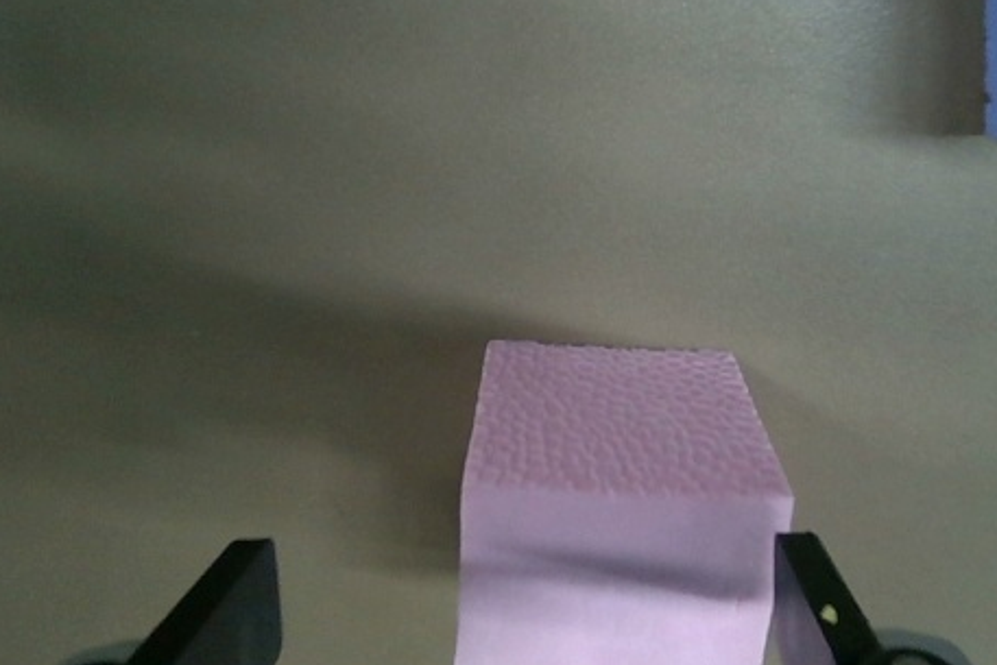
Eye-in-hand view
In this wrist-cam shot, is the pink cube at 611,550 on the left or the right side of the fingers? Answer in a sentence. Relative to the gripper, the pink cube at 611,550 is on the right.
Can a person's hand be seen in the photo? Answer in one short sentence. No, there is no hand in view.
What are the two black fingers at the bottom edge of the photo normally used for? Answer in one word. Gripping
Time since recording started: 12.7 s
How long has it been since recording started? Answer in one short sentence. It has been 12.7 seconds since recording started.
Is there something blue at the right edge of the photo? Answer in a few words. Yes, there is.
